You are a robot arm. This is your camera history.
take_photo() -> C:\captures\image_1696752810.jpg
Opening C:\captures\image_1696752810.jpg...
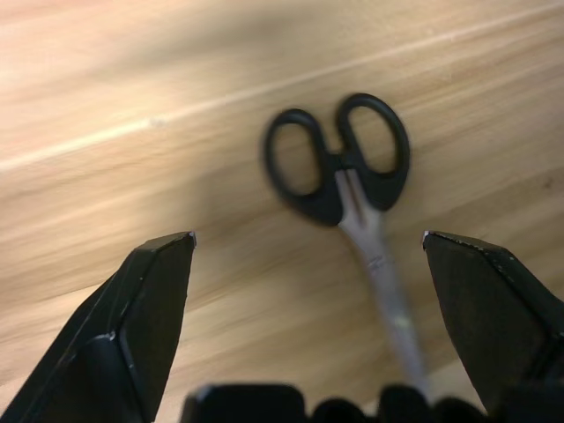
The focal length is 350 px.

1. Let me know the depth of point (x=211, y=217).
Around 152 mm.
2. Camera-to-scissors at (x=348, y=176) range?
Around 151 mm.
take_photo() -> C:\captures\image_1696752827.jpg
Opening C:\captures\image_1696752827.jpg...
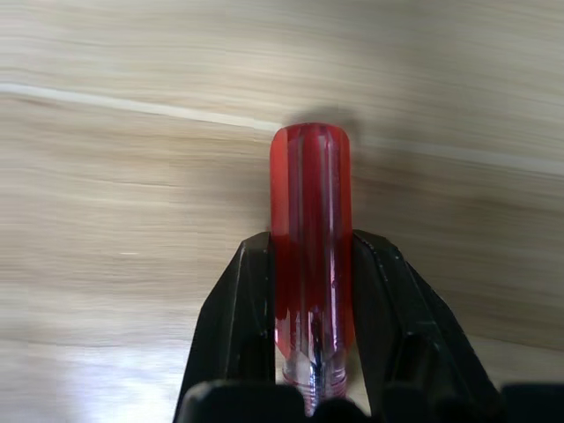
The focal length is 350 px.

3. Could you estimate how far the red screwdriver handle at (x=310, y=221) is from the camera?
Around 92 mm.
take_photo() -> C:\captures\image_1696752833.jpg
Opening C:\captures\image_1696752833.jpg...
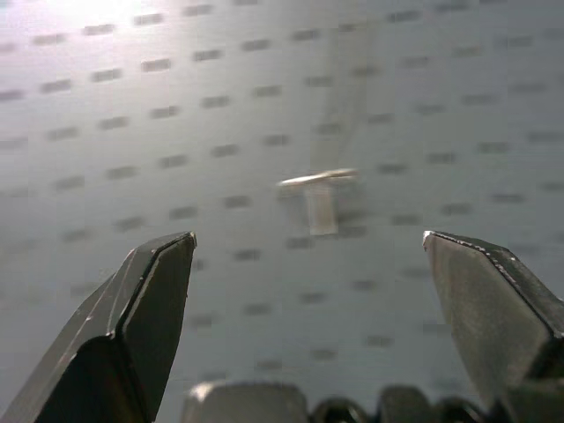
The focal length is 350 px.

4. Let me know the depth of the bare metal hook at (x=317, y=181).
Around 160 mm.
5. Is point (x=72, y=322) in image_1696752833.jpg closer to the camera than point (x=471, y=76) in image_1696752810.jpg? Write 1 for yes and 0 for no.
1
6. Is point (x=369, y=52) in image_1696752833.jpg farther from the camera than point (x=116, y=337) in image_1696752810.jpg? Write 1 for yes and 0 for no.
1
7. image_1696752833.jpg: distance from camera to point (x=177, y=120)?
Around 167 mm.
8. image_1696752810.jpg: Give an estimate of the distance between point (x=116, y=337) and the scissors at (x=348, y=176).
Around 114 mm.
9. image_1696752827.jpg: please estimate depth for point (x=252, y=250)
Around 87 mm.
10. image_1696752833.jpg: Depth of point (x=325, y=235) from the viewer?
Around 157 mm.
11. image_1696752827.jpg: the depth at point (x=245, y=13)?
Around 118 mm.
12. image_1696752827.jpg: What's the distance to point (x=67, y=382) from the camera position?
Around 115 mm.
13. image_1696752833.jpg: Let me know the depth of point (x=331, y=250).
Around 156 mm.
